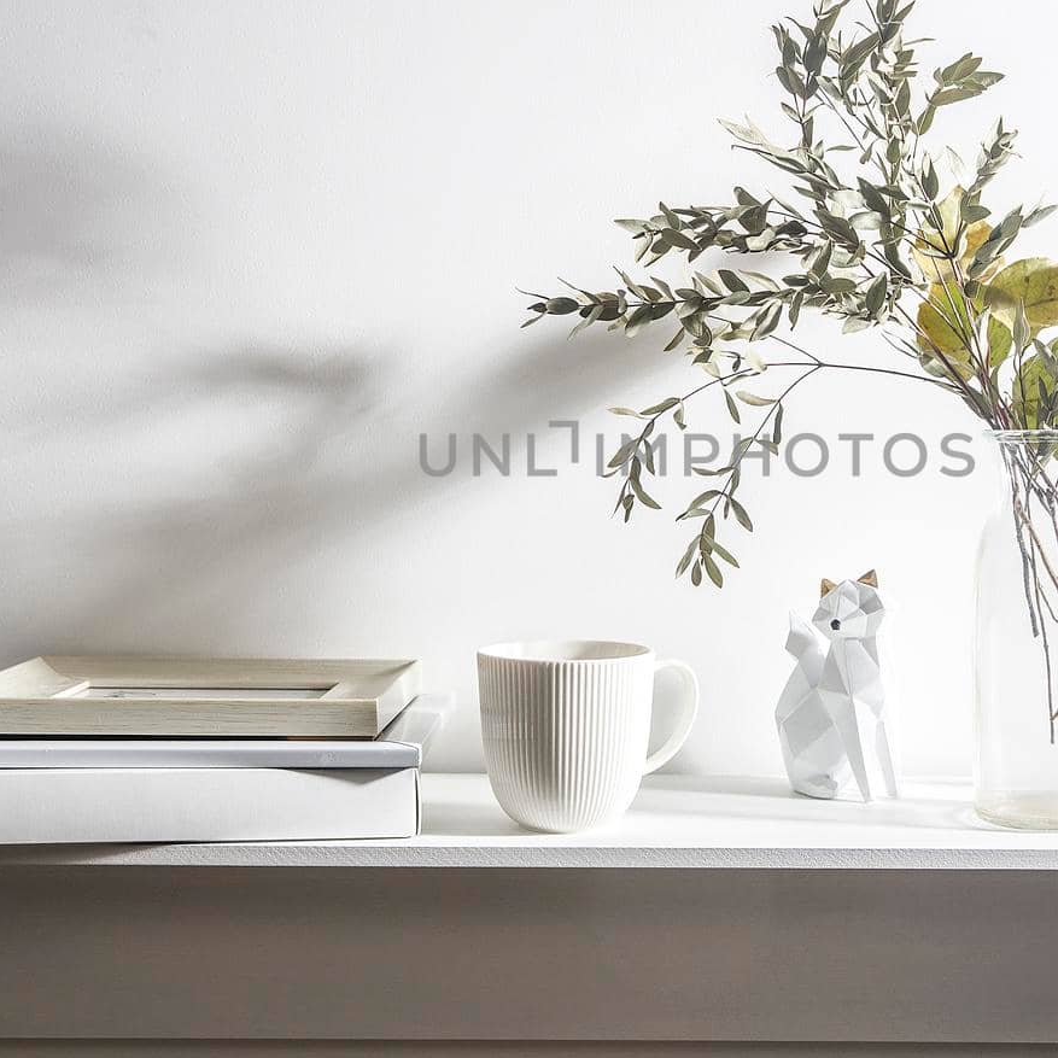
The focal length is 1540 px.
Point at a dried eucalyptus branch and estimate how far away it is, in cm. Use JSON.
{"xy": [857, 263], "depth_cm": 70.2}
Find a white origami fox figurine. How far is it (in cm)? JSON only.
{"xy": [837, 696], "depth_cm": 75.4}
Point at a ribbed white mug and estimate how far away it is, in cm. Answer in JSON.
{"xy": [573, 726], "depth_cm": 67.3}
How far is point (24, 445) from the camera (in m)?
0.819
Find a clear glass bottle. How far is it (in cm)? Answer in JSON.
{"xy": [1040, 644], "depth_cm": 70.7}
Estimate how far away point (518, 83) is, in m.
0.827
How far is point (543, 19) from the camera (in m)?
0.828
